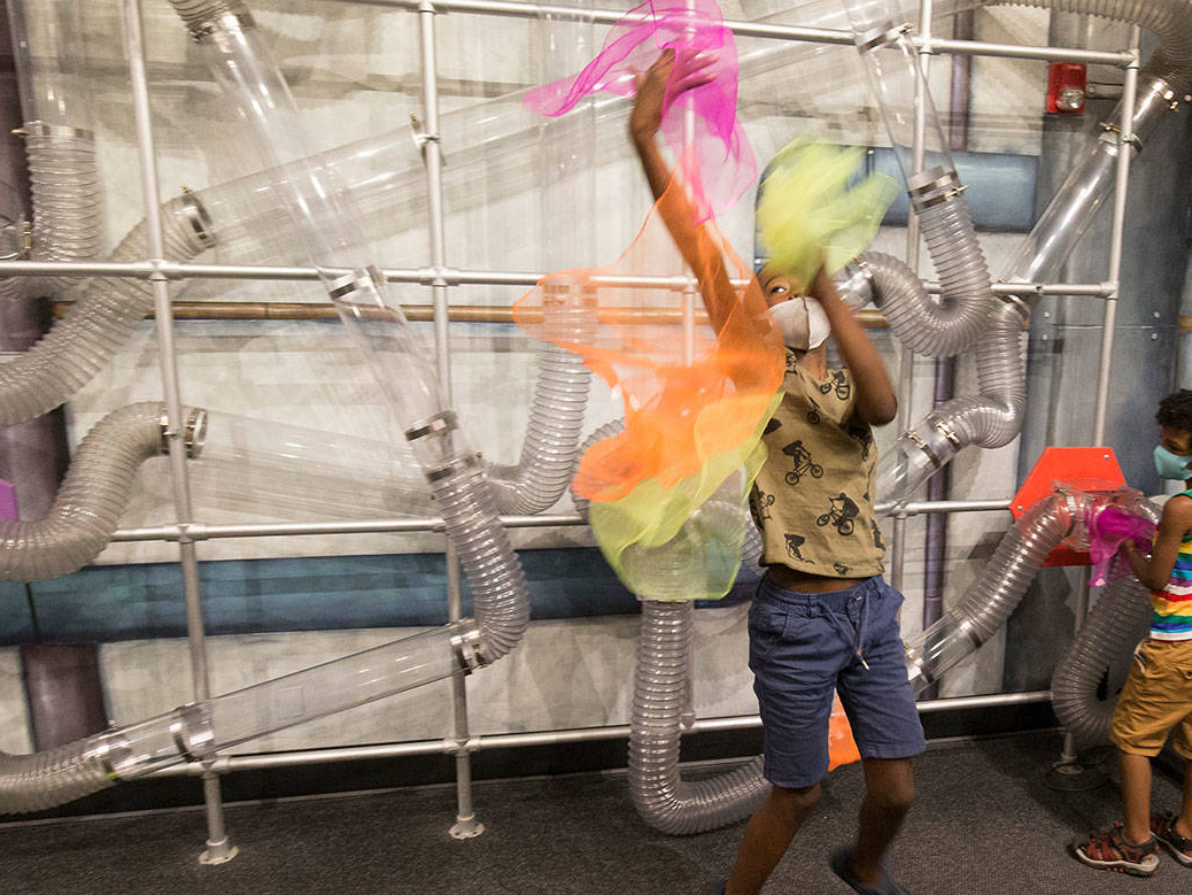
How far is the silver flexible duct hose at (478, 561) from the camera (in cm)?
152.8
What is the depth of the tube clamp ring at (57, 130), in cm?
142.2
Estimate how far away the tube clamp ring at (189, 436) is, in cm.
156.2
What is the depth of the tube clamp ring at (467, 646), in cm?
161.1
